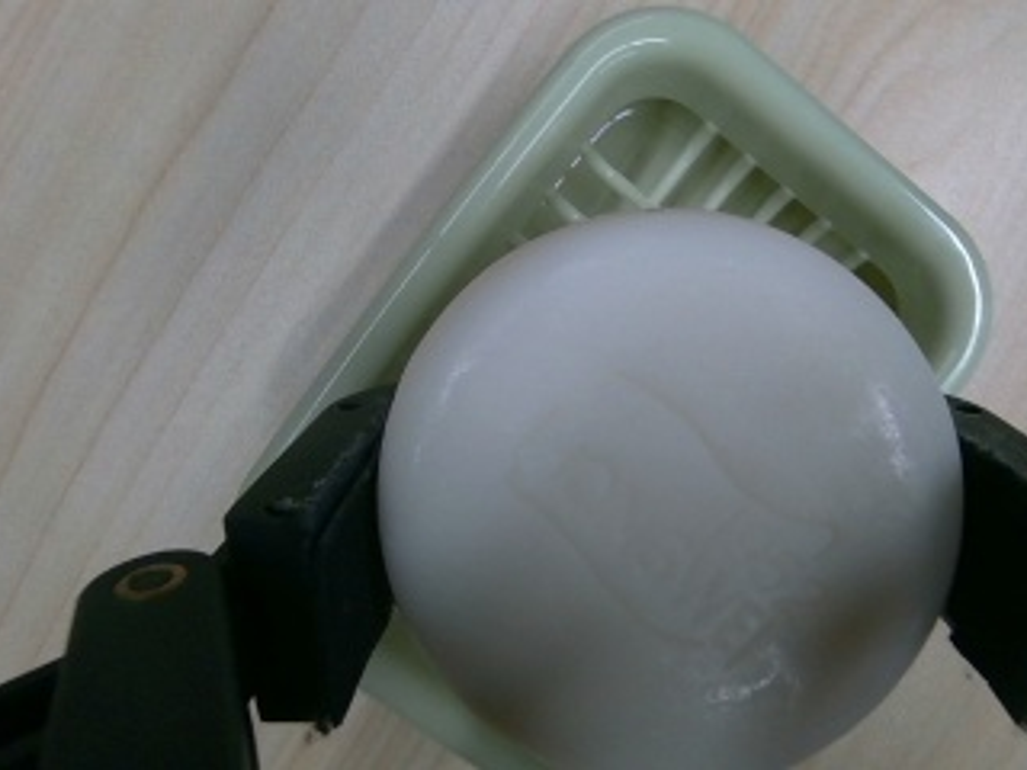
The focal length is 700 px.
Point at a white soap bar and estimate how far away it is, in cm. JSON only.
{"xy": [669, 473], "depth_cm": 7.1}
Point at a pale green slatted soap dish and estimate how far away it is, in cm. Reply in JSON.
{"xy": [669, 123], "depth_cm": 13.3}
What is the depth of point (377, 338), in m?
0.113
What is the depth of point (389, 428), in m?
0.077
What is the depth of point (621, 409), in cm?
7.1
